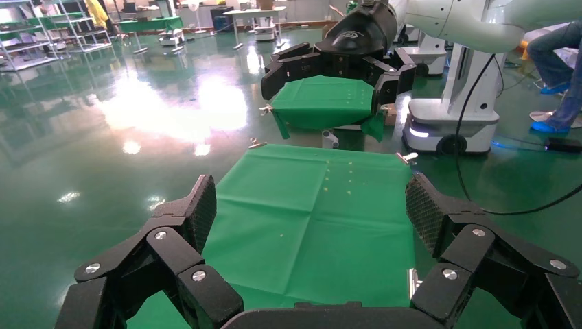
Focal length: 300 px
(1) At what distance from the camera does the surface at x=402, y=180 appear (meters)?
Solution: That's 0.985m.
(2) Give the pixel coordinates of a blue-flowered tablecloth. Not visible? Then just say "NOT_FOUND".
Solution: NOT_FOUND
